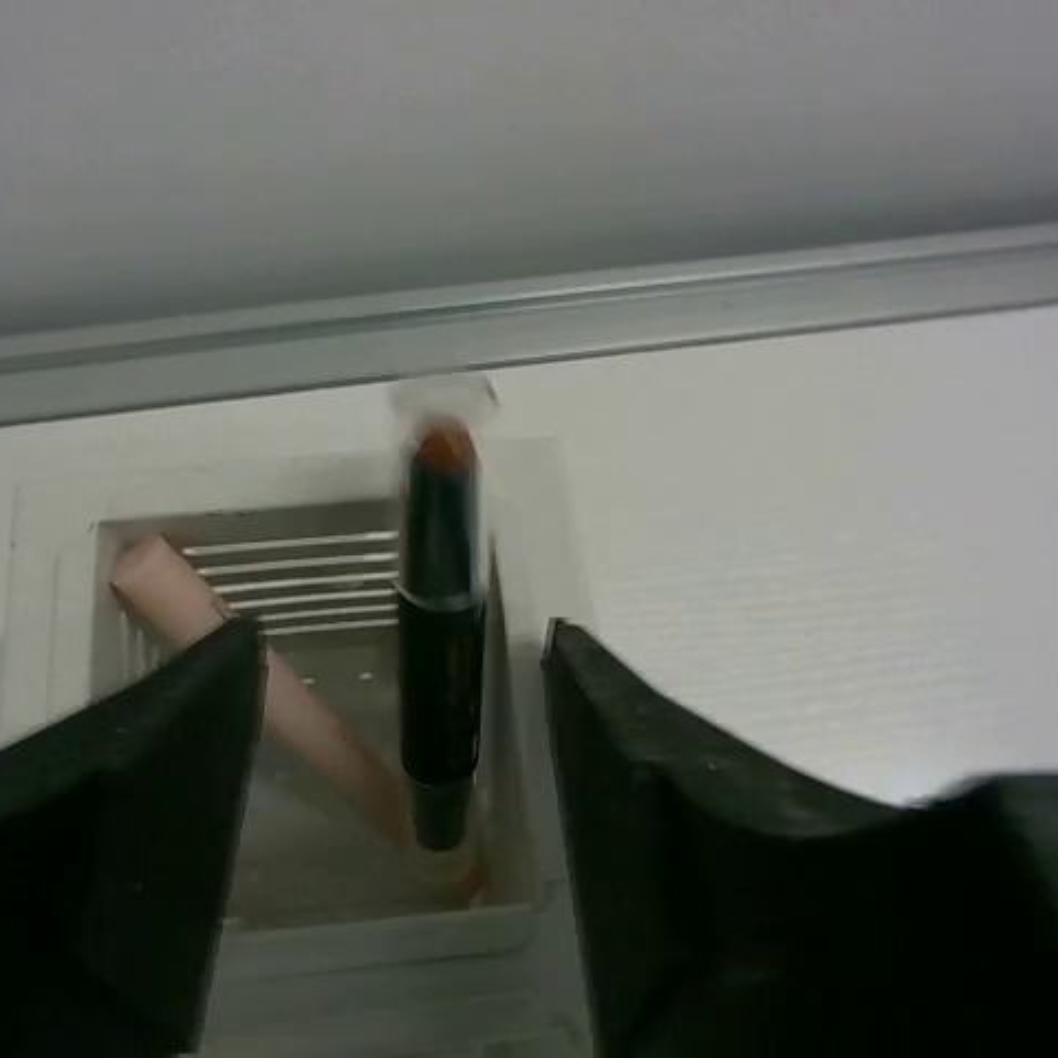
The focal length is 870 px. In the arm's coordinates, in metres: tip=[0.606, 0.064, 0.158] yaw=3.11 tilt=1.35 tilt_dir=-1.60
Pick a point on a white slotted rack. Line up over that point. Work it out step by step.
White slotted rack: pixel (60, 662)
Spot straight below the gripper: (423, 786)
Offset right in the image: about -0.060 m
Offset up in the image: about -0.004 m
Image right, in the arm's axes = (cos(yaw), sin(yaw)) = (cos(3.11), sin(3.11)) = (-1.000, 0.032)
Image up, in the arm's axes = (-sin(yaw), cos(yaw)) = (-0.032, -1.000)
Move = offset right * image right + offset up * image up = -0.060 * (-1.000, 0.032) + (-0.004) * (-0.032, -1.000) = (0.060, 0.002) m
Goal = tip + move = (0.606, 0.064) + (0.060, 0.002) = (0.666, 0.066) m
Length of the move = sqrt(0.060^2 + 0.002^2) = 0.060 m
Lined up before the move (within 0.02 m)? 0.060 >= 0.02, so no
